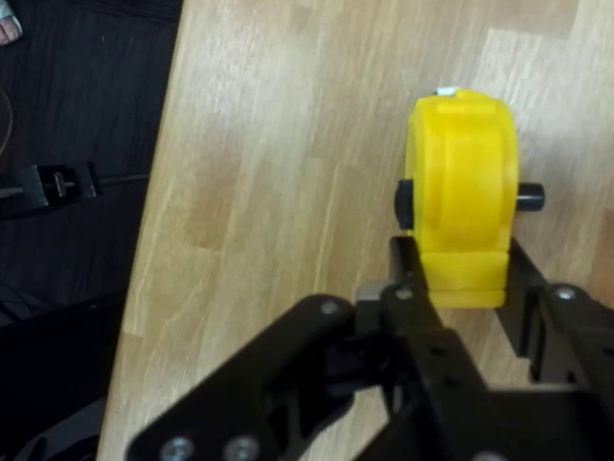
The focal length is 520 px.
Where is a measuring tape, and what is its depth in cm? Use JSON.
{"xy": [464, 173], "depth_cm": 14.4}
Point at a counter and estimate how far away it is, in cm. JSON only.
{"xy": [251, 95], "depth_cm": 20.4}
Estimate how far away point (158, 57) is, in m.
1.085
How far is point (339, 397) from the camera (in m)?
0.121
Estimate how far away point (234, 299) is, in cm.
21.1
